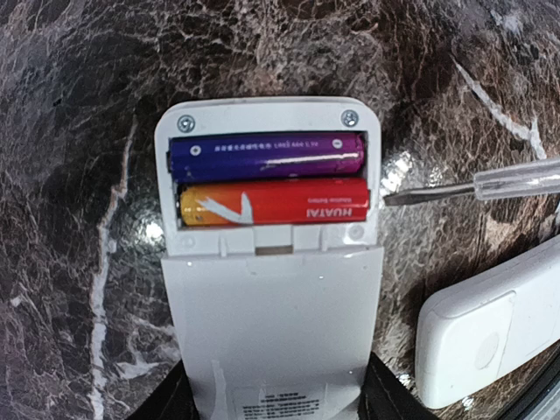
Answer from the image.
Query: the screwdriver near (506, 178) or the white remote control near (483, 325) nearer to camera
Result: the screwdriver
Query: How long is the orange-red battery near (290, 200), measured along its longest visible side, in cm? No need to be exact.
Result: 4 centimetres
